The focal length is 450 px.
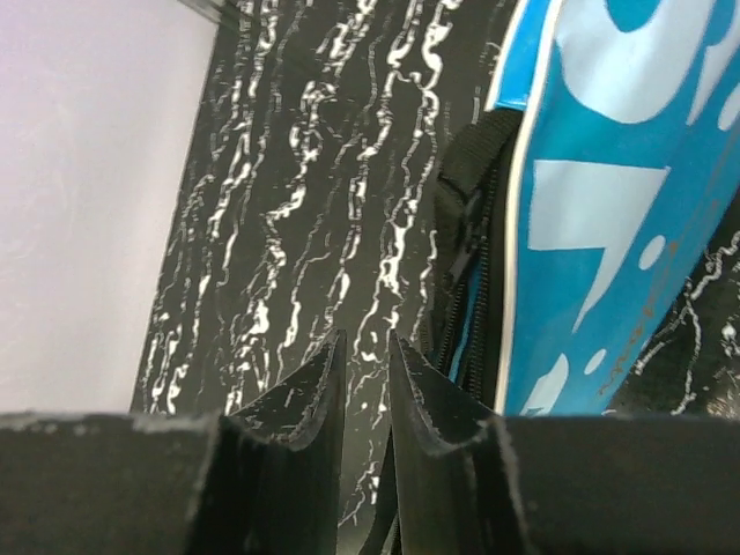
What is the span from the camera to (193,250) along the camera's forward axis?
628 millimetres

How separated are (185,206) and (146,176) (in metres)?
0.076

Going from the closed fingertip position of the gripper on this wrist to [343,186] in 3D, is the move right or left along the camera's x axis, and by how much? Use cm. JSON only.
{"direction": "left", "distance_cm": 3.1}

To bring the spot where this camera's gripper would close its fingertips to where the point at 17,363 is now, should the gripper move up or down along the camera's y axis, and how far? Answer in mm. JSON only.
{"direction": "down", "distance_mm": 89}

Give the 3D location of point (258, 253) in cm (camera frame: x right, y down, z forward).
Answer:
(-14.1, -3.5, 54.9)

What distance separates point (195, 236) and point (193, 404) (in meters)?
0.228

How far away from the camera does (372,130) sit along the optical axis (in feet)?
1.526

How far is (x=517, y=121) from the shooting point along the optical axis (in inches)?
5.03

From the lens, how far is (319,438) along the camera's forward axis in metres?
0.067

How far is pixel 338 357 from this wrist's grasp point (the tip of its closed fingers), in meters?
0.031

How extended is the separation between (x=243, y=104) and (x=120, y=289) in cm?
33.0

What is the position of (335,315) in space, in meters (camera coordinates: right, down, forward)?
(-0.040, 0.034, 0.473)

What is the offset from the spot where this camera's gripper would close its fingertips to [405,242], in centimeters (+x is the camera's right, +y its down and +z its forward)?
(3.1, -5.8, 28.2)

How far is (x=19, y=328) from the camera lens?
586 mm

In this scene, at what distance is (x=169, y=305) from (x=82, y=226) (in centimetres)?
15.5

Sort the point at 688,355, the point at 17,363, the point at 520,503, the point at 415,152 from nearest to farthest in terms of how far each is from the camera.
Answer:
1. the point at 520,503
2. the point at 688,355
3. the point at 415,152
4. the point at 17,363

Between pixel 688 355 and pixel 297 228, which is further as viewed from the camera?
pixel 297 228

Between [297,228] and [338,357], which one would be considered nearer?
[338,357]

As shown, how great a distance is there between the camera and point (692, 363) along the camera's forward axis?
296mm

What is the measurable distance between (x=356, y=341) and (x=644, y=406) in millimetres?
252

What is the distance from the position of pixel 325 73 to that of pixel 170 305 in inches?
15.21

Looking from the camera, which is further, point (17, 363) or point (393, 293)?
point (17, 363)

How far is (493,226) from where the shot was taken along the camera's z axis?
134 mm

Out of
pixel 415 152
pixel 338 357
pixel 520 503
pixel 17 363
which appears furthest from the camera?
pixel 17 363

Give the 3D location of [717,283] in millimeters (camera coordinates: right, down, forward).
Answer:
(224, 1, 292)

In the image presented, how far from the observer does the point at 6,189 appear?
53.7 cm

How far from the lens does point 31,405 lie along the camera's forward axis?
24.60 inches
